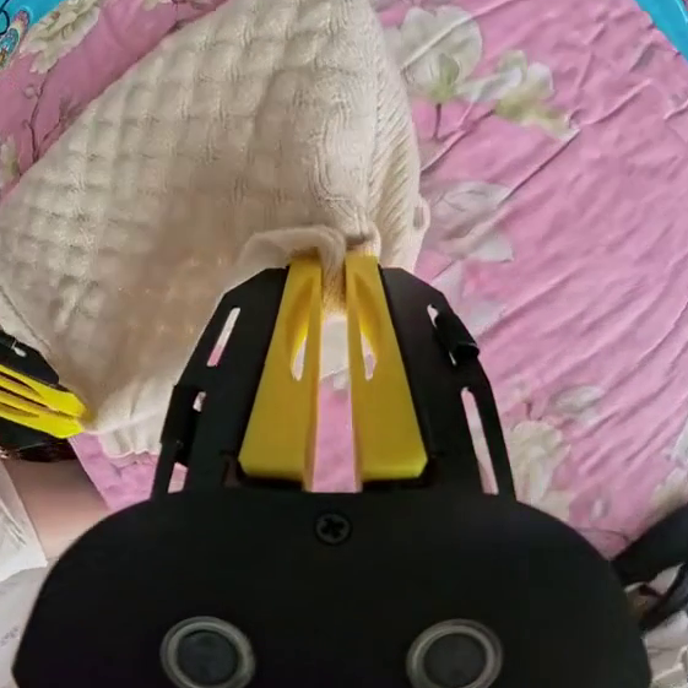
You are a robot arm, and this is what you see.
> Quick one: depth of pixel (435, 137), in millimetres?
Roughly 223 millimetres
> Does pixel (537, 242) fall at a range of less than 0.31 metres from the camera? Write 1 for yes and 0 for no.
1
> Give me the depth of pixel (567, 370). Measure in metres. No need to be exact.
Roughly 0.25 metres
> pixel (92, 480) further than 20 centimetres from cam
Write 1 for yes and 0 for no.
1
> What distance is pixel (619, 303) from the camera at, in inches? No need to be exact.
Roughly 9 inches
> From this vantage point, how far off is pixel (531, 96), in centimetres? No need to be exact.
Roughly 20 centimetres
